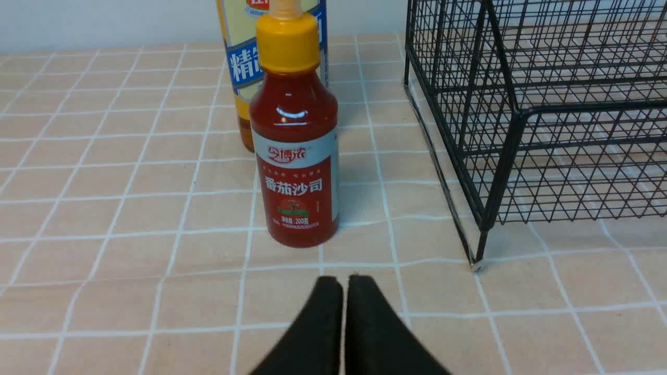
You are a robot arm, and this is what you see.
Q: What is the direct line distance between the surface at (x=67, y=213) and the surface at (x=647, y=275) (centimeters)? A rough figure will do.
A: around 39 cm
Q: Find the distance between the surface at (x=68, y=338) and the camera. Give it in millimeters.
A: around 263 mm
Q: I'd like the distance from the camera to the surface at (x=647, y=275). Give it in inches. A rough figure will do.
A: around 11 in
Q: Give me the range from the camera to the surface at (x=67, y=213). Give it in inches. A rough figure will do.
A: around 13 in
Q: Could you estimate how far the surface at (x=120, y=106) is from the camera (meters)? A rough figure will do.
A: around 0.45 m
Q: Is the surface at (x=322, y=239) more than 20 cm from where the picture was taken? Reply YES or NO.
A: YES
